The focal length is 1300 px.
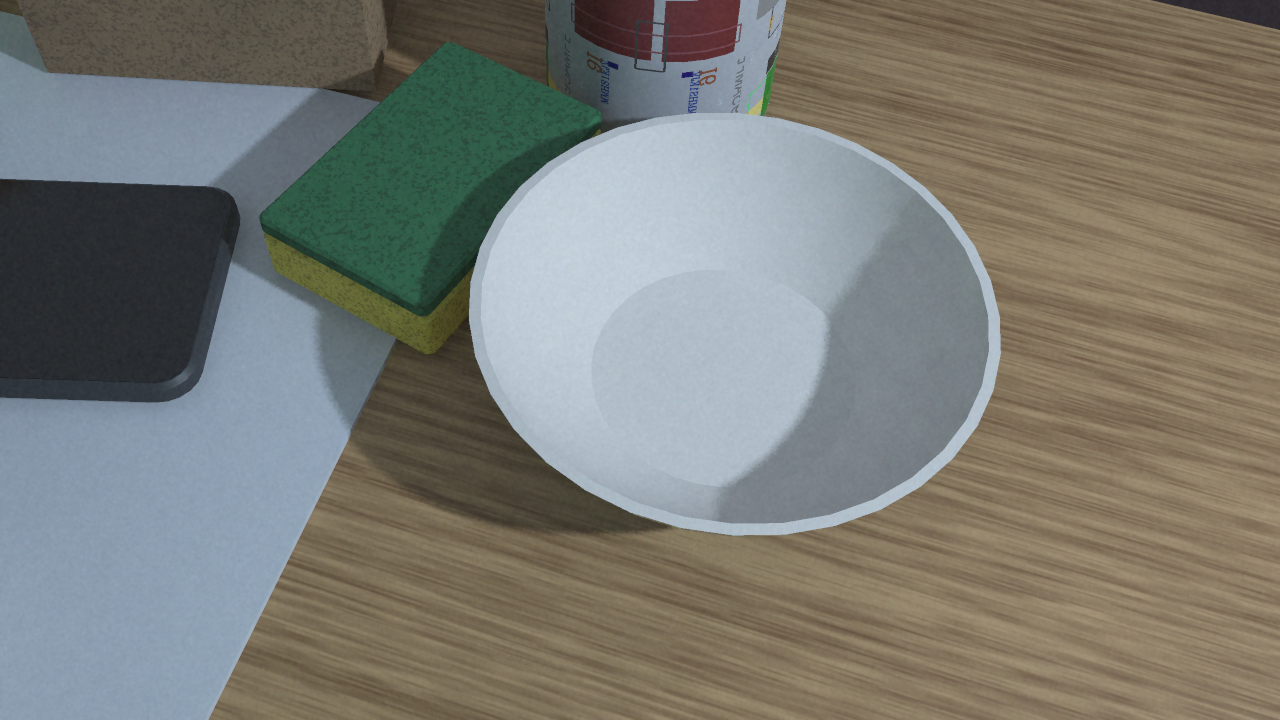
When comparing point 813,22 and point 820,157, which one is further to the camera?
point 813,22

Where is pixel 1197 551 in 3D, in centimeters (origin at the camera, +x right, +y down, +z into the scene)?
(14.6, 5.0, 34.0)

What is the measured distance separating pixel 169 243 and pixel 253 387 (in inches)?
2.10

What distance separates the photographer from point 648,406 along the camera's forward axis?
355 mm

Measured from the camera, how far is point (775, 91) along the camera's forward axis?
1.426 feet

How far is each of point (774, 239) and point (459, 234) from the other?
92mm

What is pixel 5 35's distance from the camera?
0.432 meters

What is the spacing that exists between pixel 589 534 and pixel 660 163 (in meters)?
0.111

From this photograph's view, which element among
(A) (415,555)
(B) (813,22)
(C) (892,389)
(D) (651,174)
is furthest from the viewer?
(B) (813,22)

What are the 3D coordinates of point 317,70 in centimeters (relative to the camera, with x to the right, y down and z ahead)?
(-10.3, -9.3, 41.6)

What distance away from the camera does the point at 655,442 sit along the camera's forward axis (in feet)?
1.141

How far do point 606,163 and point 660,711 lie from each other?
153 millimetres

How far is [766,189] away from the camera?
0.380 metres

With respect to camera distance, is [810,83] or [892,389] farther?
[810,83]

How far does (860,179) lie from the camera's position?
0.370 m

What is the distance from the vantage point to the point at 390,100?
0.387 m

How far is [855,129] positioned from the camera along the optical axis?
426 millimetres

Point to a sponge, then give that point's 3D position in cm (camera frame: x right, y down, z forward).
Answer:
(420, 192), at (-6.2, -4.7, 36.7)
